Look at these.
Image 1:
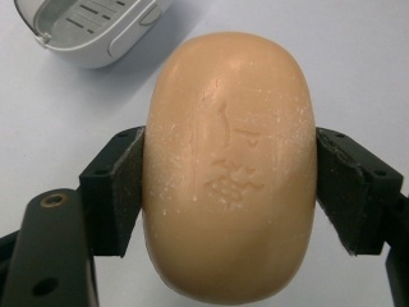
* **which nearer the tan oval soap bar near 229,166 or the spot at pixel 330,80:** The tan oval soap bar near 229,166
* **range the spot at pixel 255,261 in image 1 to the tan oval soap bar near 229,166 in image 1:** 2.7 cm
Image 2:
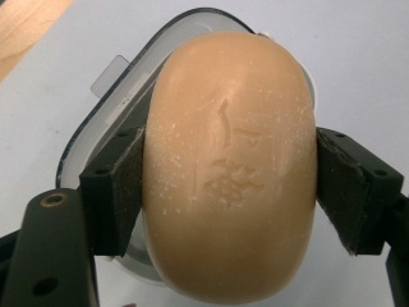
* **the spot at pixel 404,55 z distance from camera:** 17.9 cm
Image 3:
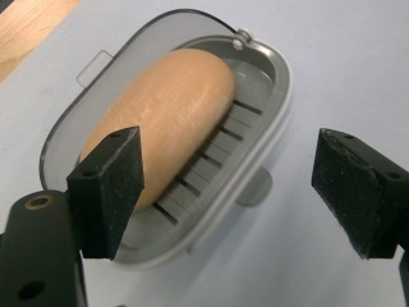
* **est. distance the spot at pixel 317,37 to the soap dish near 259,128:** 9.8 cm
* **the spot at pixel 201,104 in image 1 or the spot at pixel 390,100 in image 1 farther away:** The spot at pixel 390,100 in image 1
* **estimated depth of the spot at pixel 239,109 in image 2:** 7.8 cm
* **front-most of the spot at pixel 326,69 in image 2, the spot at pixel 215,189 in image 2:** The spot at pixel 215,189 in image 2
